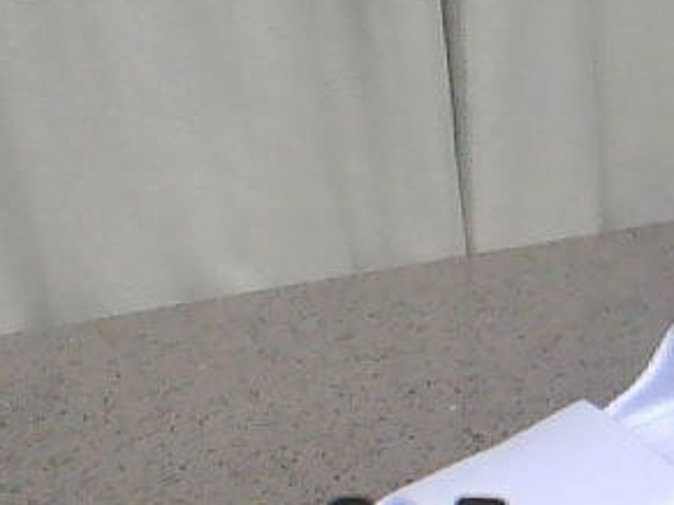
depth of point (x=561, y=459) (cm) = 35.9
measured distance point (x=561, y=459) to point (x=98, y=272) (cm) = 35.0
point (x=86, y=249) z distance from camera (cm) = 63.3
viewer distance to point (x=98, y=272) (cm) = 64.0
